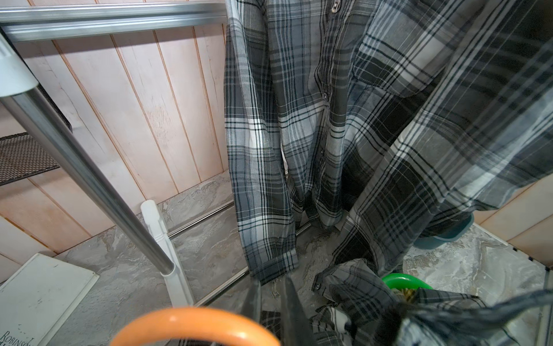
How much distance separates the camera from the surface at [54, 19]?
Around 0.245 m.
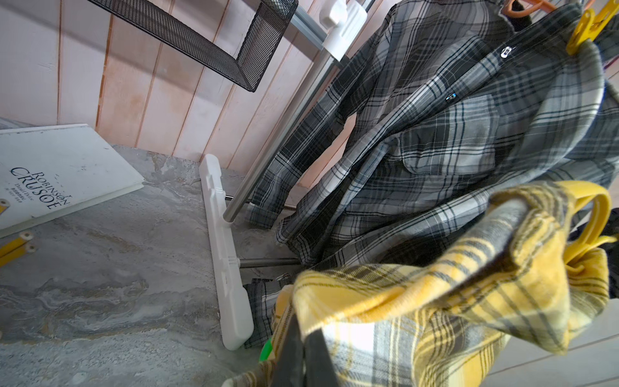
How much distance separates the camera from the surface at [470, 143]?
Around 0.300 m.
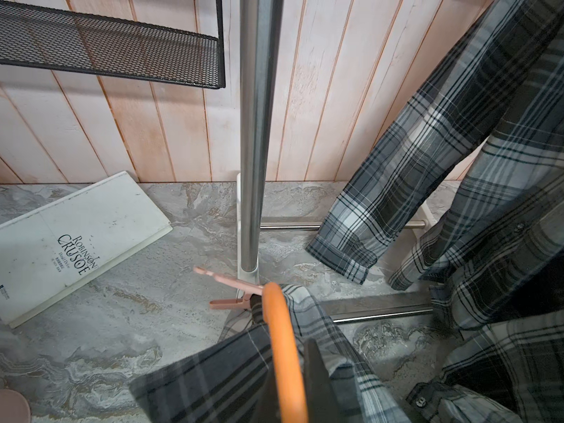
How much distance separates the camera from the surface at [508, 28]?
Around 0.224 m.
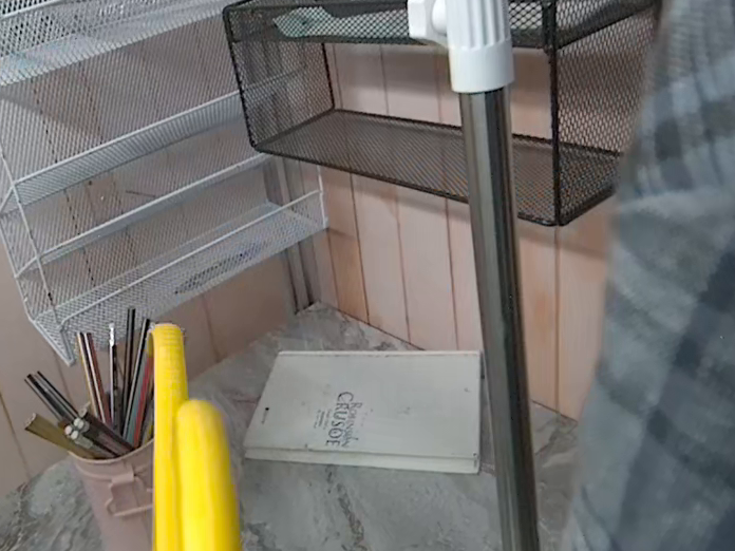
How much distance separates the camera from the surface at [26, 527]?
Around 0.648 m.
